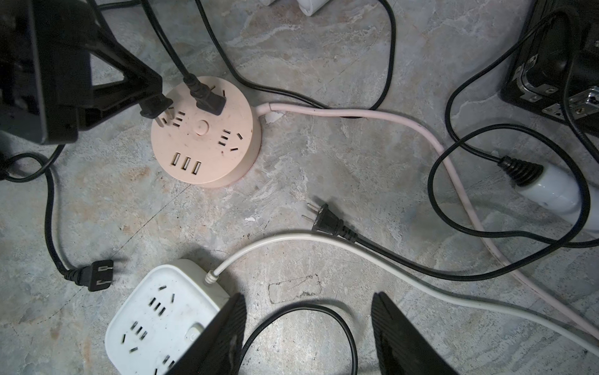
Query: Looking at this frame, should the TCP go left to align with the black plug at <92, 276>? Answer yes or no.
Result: Yes
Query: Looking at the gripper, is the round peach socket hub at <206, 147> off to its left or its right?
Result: Left
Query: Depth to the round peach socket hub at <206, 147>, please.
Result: ~21.4 cm
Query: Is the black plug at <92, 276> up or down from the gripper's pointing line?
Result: Down
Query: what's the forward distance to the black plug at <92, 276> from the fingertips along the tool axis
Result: ~8.7 cm
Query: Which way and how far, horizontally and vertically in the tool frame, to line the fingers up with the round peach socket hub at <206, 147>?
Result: Left 10.1 cm and up 2.5 cm
